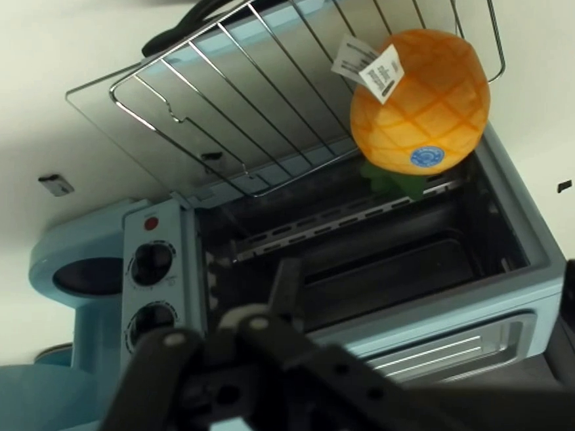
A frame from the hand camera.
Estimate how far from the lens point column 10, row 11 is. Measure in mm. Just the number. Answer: 307
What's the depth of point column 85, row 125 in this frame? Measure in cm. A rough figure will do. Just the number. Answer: 39
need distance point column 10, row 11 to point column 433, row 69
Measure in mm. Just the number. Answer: 252
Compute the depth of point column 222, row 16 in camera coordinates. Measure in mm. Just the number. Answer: 273
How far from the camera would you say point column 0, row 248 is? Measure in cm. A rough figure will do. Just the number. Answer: 51
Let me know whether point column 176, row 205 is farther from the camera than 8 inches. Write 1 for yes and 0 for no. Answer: 1
